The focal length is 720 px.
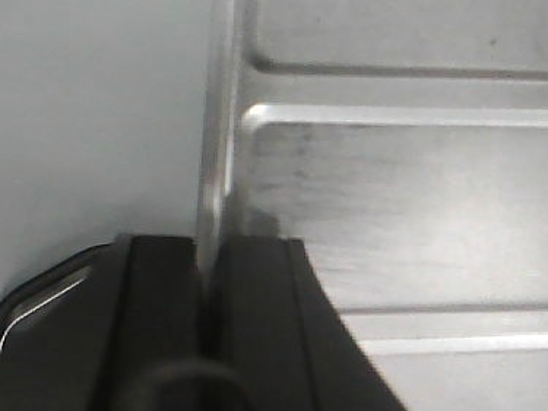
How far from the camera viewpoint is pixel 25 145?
3.162 ft

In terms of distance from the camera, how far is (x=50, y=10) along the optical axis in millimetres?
917

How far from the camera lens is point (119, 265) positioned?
0.334 feet

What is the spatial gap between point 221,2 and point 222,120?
20mm

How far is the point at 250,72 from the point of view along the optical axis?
0.13m

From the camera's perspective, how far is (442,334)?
15.6 centimetres

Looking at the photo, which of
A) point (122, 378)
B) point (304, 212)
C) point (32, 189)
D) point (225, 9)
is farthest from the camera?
point (32, 189)

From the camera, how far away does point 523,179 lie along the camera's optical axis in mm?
147

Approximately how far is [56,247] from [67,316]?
3.180 ft

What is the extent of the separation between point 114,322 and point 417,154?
75 millimetres

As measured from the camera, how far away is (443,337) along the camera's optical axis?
0.514 feet

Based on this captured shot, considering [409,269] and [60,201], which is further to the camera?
[60,201]

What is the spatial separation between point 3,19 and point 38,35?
4.9 centimetres

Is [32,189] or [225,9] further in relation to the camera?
[32,189]

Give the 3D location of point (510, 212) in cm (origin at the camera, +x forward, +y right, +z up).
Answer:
(14.9, 4.6, -0.1)

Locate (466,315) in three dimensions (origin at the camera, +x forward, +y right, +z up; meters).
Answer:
(0.156, 0.039, -0.022)

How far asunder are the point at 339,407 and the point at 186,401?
1.7cm

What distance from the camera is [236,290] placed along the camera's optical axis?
3.80 inches

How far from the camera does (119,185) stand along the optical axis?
101.3 cm

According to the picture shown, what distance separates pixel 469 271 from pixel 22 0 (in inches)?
34.77

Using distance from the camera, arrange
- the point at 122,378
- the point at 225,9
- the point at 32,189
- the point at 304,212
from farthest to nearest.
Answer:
the point at 32,189 > the point at 304,212 > the point at 225,9 > the point at 122,378

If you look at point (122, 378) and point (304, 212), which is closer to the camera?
point (122, 378)

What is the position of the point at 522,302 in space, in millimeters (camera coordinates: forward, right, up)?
(157, 50, -19)
